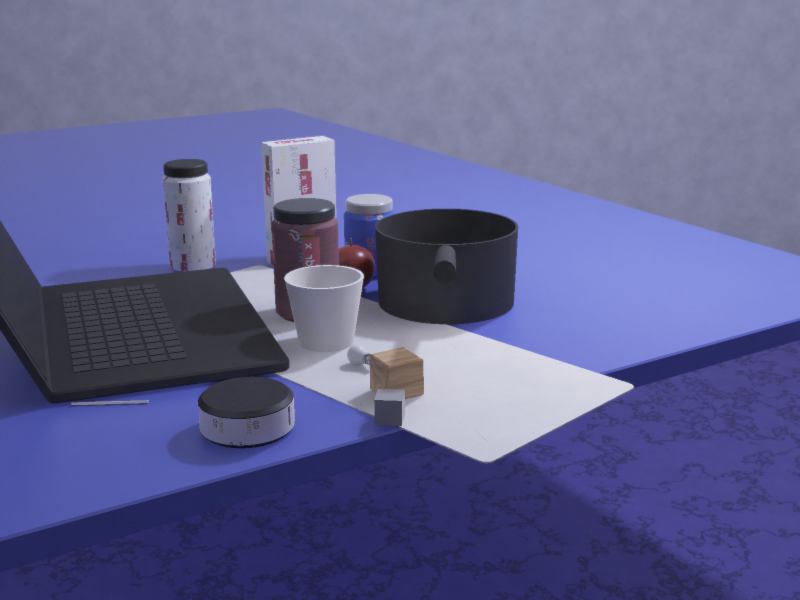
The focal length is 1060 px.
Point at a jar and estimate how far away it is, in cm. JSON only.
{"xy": [189, 215], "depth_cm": 137.0}
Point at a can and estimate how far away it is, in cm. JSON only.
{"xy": [246, 412], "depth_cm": 90.7}
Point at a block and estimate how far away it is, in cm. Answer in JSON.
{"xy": [389, 407], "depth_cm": 94.9}
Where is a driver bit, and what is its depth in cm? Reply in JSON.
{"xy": [109, 403], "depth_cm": 100.5}
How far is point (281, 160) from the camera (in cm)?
137.7
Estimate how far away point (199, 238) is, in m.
1.384
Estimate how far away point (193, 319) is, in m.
1.193
